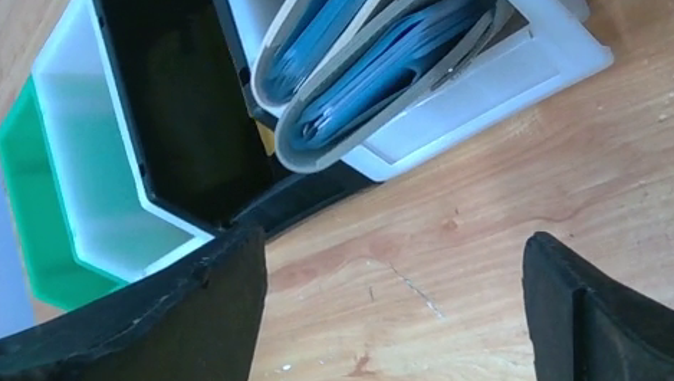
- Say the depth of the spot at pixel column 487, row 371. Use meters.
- 0.287 meters
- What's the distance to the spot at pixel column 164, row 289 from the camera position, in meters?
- 0.105 meters
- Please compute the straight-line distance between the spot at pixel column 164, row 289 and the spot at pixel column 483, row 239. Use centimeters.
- 19.7 centimeters
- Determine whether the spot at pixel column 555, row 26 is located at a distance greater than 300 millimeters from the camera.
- nope
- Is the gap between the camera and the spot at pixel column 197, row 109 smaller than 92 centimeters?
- yep
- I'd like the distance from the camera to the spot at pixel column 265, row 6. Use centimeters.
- 25.9 centimeters
